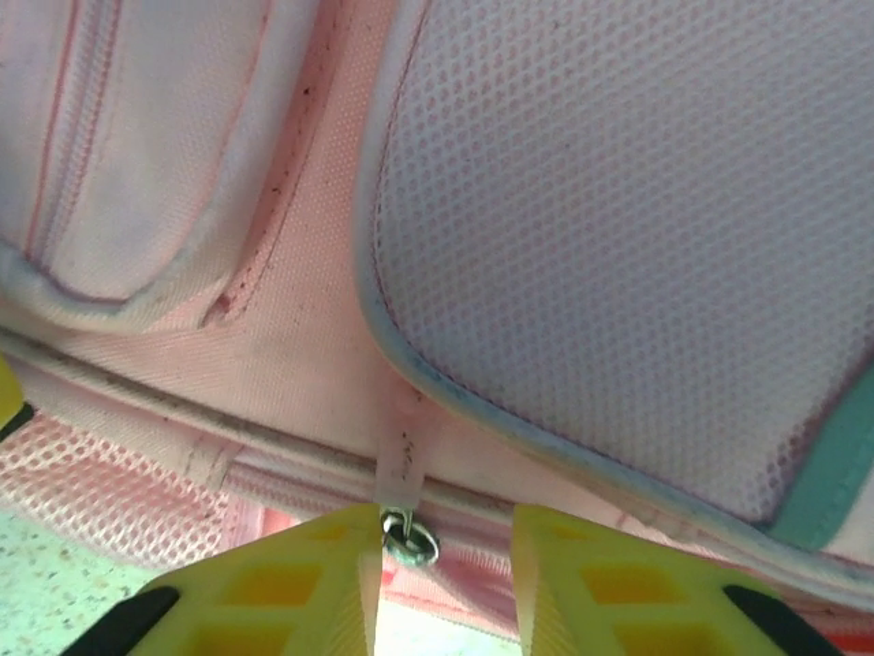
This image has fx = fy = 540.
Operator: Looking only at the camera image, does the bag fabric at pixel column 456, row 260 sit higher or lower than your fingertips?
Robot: Higher.
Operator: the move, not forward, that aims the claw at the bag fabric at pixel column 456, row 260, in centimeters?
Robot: 0.1 centimetres right and 4.6 centimetres up.
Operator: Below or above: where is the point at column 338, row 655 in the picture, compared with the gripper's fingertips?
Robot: Below.
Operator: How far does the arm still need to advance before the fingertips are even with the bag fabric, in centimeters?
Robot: Approximately 0.9 centimetres.
